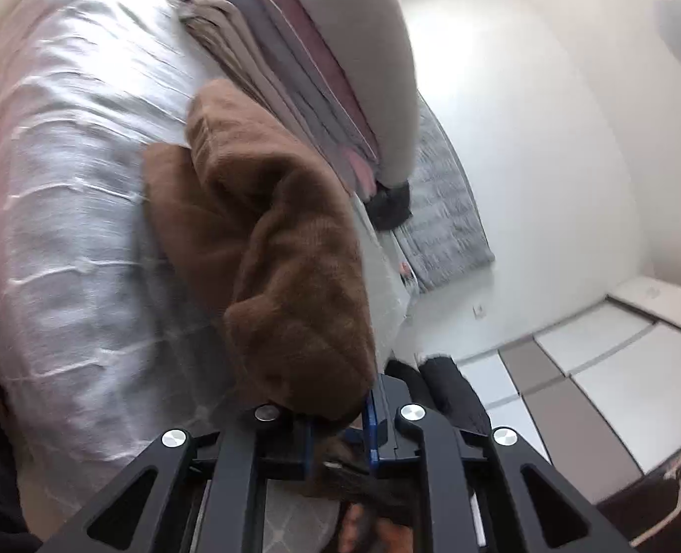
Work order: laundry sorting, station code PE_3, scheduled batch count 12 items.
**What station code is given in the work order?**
The station code given in the work order is PE_3.

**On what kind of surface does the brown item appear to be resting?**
It appears to be resting on a shiny, light-coloured quilted cover.

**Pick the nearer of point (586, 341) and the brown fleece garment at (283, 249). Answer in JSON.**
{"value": "brown fleece garment at (283, 249)"}

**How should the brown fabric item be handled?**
Grip a fold and lift gently

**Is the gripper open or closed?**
Closed or nearly closed

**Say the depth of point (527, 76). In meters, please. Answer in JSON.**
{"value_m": 1.74}

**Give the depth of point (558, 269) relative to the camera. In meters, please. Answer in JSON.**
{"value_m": 1.89}

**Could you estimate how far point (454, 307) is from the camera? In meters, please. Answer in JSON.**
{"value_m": 2.16}

